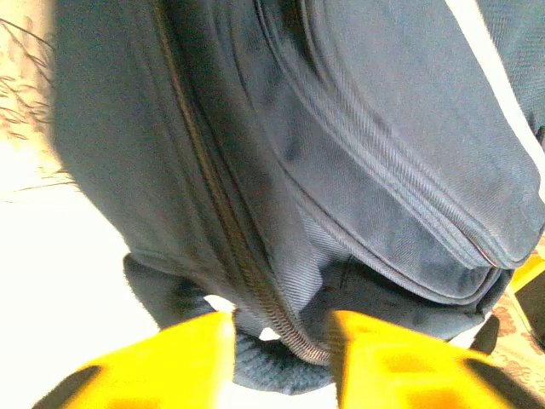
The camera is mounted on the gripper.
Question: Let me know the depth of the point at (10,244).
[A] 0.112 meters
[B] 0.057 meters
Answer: A

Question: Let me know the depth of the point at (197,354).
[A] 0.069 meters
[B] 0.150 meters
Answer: A

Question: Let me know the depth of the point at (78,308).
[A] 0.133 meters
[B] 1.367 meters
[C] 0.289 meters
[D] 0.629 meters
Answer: A

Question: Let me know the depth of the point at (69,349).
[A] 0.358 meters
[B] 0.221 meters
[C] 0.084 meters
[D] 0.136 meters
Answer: D

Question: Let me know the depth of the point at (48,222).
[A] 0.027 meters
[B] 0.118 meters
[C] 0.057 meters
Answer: B

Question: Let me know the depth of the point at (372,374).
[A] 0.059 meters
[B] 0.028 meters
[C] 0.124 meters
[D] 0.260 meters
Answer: A

